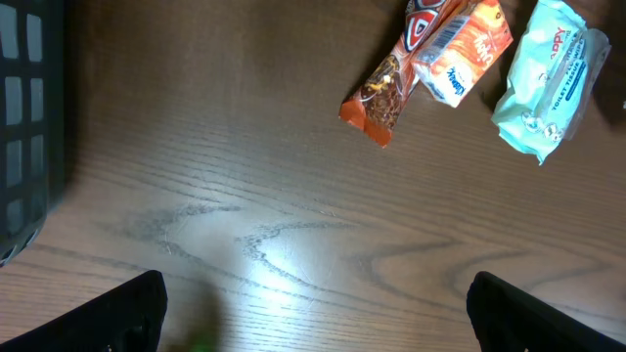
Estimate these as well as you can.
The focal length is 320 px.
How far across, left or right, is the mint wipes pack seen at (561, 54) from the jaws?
right: 19.6 cm
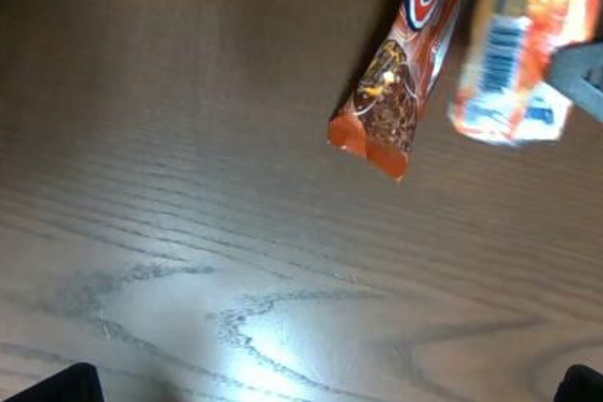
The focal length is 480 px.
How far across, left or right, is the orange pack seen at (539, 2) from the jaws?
right: 10.3 cm
